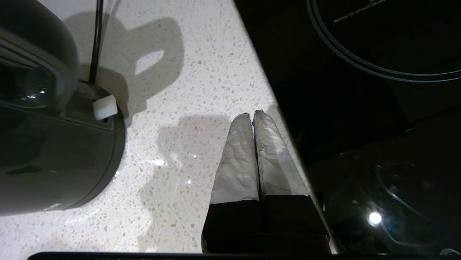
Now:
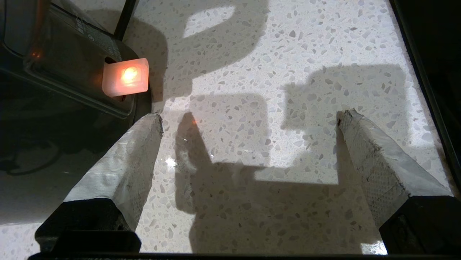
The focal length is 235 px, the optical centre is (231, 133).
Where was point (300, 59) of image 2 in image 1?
[206, 76]
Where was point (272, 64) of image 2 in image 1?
[191, 82]
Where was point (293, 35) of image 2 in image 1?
[200, 63]
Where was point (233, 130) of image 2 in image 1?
[176, 126]
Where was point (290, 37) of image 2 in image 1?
[199, 64]
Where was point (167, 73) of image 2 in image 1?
[130, 99]
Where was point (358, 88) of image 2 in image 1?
[239, 87]
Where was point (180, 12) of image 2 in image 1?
[130, 58]
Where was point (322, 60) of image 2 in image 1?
[218, 75]
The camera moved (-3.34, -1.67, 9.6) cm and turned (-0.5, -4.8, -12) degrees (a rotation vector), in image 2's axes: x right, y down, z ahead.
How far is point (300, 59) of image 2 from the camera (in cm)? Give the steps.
In image 1: (206, 76)
Lens distortion: small
Without the rotation = (206, 76) rotated by (0.5, 4.8, 12) degrees = (238, 72)
Shift in x = 238 − 300 = -62 px
Pixels from centre = 238 − 231 = 7 px
Depth = (focal length × move right − pixels from centre × move ahead) ÷ shift = (235 × (-3.34) − 7 × 9.6) ÷ (-62) = (-784.9 − 67.2) ÷ (-62) = -852.1 ÷ (-62) = 13.7 cm
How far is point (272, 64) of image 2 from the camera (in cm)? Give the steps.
In image 1: (191, 82)
Lens distortion: small
Without the rotation = (191, 82) rotated by (0.5, 4.8, 12) degrees = (222, 75)
Shift in x = 222 − 272 = -50 px
Pixels from centre = 222 − 231 = -9 px
Depth = (focal length × move right − pixels from centre × move ahead) ÷ shift = (235 × (-3.34) − (-9) × 9.6) ÷ (-50) = (-784.9 − (-86.4)) ÷ (-50) = -698.5 ÷ (-50) = 14.0 cm
